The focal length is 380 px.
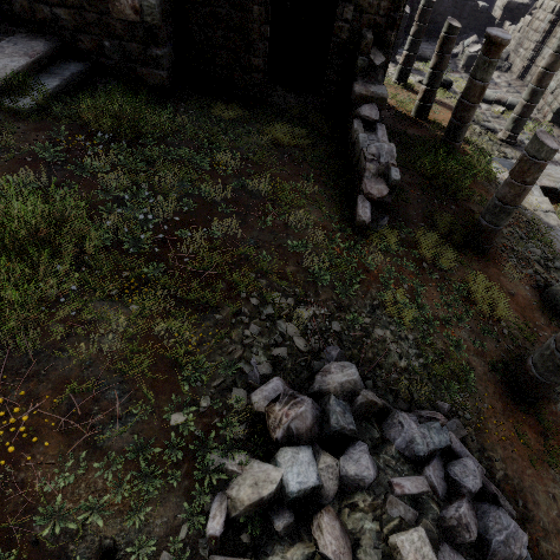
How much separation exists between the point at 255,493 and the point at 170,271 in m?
2.86

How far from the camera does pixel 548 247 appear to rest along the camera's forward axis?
9207mm

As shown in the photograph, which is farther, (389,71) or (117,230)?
(389,71)

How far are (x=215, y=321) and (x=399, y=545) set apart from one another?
3066mm

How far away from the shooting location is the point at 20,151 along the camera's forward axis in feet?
19.7

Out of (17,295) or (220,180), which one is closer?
(17,295)

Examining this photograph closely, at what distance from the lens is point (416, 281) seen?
21.5ft

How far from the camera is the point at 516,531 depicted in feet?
13.1

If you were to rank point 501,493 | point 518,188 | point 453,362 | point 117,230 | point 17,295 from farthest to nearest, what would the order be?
point 518,188, point 453,362, point 117,230, point 501,493, point 17,295

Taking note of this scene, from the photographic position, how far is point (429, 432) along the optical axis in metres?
4.54

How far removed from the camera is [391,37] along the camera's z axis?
322 inches

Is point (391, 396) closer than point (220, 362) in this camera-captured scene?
No

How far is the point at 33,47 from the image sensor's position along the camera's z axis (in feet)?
25.5

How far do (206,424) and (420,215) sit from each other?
645 centimetres

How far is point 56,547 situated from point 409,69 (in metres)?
17.4

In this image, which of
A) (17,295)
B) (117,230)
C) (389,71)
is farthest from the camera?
(389,71)

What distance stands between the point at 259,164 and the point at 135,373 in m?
4.83

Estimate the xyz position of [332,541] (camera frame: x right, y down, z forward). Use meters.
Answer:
(0.47, 2.31, 3.34)

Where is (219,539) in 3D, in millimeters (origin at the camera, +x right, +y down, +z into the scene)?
(-526, 2283, 3392)

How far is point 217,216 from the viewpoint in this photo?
6038mm

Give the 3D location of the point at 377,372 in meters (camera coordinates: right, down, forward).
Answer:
(1.40, 1.31, 5.31)

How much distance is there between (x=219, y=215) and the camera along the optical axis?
606 centimetres

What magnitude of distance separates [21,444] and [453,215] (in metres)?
8.35
